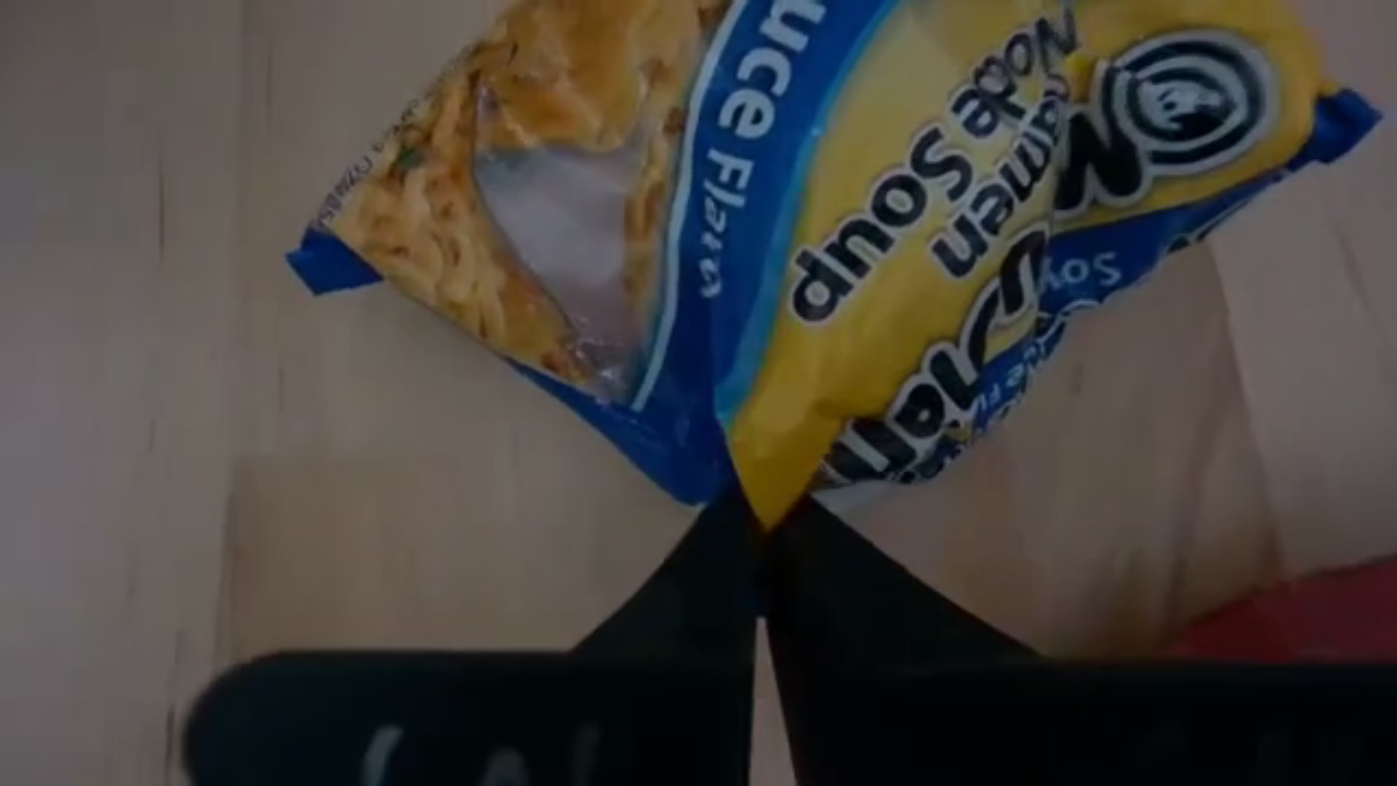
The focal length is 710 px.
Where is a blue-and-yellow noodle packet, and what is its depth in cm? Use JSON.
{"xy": [773, 210], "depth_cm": 8.8}
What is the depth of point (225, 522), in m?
0.121
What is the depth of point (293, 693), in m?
0.034
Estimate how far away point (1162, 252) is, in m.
0.101
